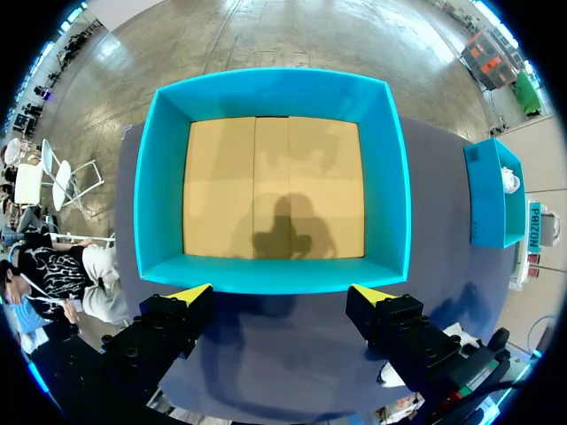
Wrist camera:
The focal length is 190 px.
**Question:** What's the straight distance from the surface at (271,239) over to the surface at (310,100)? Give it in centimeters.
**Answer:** I get 26.0 centimeters.

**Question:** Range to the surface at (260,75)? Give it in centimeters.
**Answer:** I'd estimate 21.2 centimeters.

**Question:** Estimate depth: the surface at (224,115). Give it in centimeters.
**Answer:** I'd say 32.4 centimeters.

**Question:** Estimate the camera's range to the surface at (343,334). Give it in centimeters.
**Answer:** The camera is 34.3 centimeters from the surface at (343,334).

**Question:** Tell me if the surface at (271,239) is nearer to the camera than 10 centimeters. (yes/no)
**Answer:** no

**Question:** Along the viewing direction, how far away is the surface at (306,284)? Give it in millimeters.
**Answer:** I'd estimate 214 millimeters.

